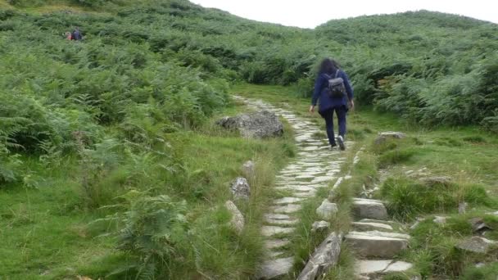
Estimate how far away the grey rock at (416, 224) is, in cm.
641.4
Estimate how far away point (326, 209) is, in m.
6.215
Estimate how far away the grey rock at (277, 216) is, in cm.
679.7
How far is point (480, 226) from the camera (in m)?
5.922
